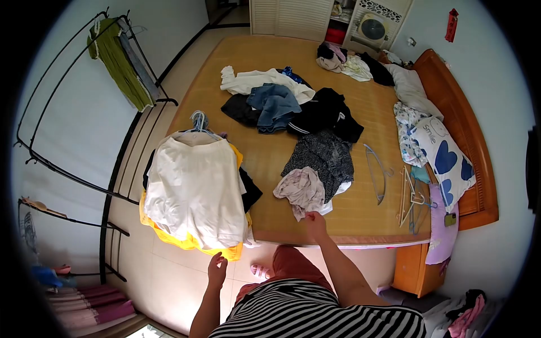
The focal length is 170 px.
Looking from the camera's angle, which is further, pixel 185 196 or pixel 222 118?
pixel 222 118

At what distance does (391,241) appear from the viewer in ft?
2.62

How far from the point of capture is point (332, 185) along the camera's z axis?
2.788 feet

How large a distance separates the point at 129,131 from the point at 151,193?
143.6 cm

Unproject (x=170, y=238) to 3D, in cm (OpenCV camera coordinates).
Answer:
(-54.7, 35.3, 73.1)

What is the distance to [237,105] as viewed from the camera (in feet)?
3.23

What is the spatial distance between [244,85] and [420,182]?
1.36 metres

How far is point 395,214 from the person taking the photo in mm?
838

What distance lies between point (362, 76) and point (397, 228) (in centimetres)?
123.7

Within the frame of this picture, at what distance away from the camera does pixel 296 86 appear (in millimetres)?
954

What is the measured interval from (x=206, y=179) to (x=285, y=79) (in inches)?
30.20

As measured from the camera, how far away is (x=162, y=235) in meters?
0.73

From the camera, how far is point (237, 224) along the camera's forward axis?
680mm

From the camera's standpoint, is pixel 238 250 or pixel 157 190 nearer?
pixel 157 190

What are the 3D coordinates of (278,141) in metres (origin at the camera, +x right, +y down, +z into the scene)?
(0.017, -0.153, 0.929)

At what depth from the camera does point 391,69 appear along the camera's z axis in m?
1.28

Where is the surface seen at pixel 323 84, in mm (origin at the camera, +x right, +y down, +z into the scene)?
(344, -617, 1107)

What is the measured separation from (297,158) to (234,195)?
0.40 metres

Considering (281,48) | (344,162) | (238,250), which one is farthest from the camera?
(281,48)

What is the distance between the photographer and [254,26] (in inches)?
73.70

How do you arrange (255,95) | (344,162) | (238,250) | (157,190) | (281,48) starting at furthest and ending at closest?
(281,48)
(255,95)
(344,162)
(238,250)
(157,190)

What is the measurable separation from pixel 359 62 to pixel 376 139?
2.707ft
